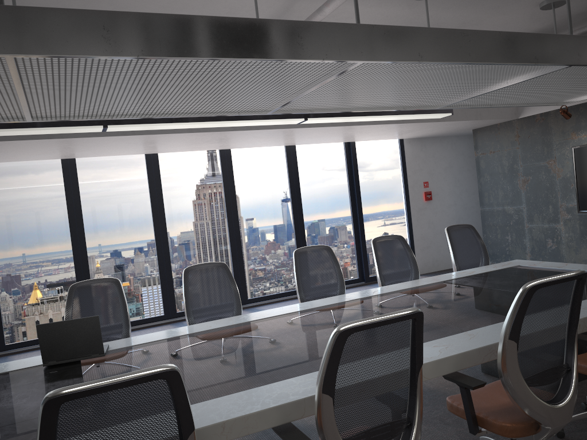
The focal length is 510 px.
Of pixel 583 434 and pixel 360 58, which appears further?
pixel 583 434

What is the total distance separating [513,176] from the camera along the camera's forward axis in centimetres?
830

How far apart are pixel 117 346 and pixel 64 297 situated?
13.6 feet

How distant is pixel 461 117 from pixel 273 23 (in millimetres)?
5816

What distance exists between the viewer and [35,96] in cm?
270

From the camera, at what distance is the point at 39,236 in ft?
23.0

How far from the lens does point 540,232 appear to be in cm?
796

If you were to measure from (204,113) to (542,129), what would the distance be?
19.8 feet

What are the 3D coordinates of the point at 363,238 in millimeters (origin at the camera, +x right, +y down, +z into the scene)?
(1242, 332, 9065)

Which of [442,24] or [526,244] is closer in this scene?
[442,24]

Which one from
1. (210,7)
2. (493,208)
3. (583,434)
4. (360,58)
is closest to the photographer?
(360,58)

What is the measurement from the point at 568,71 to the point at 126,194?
232 inches

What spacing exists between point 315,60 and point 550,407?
1.97 metres

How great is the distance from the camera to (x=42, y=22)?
2023 mm

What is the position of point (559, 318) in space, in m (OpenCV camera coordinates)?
(1.29, 0.48, 2.46)

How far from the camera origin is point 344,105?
3.96m

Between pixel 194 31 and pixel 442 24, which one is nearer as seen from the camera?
pixel 194 31

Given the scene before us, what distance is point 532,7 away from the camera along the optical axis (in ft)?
17.4

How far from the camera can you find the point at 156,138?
6.03 m

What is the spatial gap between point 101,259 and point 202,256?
1469mm

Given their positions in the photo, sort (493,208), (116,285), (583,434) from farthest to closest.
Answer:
(493,208) → (116,285) → (583,434)

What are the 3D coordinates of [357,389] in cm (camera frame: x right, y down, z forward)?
(25, 67, 201)

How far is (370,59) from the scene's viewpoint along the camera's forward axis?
2.66m
